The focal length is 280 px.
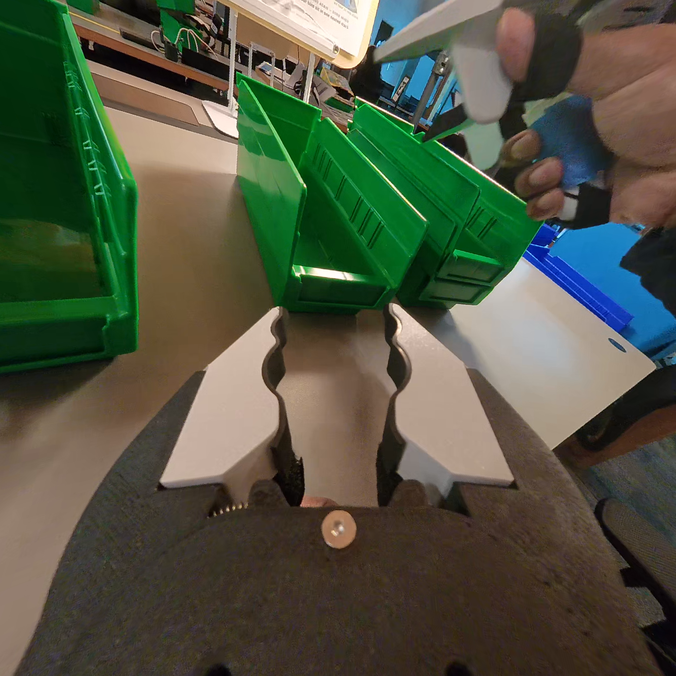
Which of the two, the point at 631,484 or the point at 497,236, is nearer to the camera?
the point at 497,236

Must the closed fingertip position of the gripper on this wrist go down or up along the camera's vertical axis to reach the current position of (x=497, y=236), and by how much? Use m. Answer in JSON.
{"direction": "up", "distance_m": 0.100}

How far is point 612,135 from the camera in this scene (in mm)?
157

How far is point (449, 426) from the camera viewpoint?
7.3cm

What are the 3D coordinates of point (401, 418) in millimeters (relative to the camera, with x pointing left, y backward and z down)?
(-17, -76, 21)

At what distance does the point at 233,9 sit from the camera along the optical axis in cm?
44.3

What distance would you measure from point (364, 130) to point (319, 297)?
29.0 cm

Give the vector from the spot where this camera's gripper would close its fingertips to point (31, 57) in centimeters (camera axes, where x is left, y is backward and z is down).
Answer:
(24.5, -7.4, -20.7)

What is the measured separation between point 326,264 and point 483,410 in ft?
0.856

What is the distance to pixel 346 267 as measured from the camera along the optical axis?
0.961ft

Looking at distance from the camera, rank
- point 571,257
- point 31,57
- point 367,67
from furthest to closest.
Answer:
point 367,67, point 571,257, point 31,57

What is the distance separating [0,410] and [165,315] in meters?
0.088

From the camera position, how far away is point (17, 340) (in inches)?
4.37

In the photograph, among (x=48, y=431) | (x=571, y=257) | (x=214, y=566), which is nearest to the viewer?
(x=214, y=566)

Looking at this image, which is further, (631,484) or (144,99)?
(631,484)

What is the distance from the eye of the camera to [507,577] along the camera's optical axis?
0.045m

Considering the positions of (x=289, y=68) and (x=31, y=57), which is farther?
(x=289, y=68)

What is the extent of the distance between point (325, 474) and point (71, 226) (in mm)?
252

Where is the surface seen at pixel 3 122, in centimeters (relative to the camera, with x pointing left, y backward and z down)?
(28.7, -24.3, -18.5)

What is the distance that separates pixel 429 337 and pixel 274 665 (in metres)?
0.093

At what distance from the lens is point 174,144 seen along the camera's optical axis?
0.367 m

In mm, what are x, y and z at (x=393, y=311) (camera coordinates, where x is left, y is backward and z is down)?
(-24, -124, -12)

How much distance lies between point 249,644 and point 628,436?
175.7cm

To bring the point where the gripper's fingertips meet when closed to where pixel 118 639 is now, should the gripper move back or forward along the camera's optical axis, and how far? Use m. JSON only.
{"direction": "back", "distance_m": 0.113}

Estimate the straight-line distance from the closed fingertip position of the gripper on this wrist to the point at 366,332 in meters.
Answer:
0.116

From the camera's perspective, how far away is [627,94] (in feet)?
0.474

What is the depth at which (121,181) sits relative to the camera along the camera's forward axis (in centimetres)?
10.1
